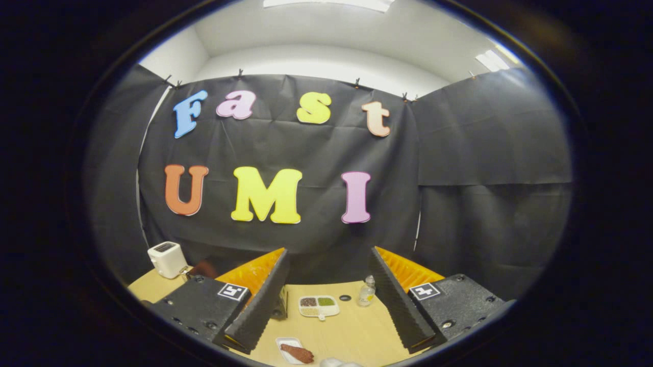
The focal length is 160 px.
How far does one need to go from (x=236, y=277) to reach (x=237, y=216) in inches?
30.03

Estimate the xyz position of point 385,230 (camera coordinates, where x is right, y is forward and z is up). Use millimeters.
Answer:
(310, 873, -293)

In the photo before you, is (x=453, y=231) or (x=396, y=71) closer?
(x=453, y=231)

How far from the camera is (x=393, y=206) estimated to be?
89.6 centimetres

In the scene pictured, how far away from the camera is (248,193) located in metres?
0.752

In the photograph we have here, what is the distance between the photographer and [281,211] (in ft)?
2.567

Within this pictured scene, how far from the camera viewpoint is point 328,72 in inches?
34.91

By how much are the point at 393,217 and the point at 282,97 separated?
3.429ft

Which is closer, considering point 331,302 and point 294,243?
point 331,302

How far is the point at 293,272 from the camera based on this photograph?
736 millimetres

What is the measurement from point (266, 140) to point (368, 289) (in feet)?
3.047

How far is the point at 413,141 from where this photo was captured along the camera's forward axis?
0.961 metres

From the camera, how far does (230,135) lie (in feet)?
2.418

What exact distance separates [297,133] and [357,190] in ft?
1.571

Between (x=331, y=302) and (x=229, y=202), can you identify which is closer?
(x=331, y=302)

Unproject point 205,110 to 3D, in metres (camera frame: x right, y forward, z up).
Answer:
(-0.786, 0.684, 0.541)

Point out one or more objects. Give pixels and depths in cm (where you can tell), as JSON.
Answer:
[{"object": "small white tray", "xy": [283, 344]}, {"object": "small black ring", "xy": [345, 297]}, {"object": "divided white plate", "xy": [319, 306], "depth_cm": 50.1}, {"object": "wooden table", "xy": [357, 331]}, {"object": "clear little bottle", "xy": [366, 291]}, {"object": "white toaster", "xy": [166, 259]}]

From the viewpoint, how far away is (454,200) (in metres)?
0.687
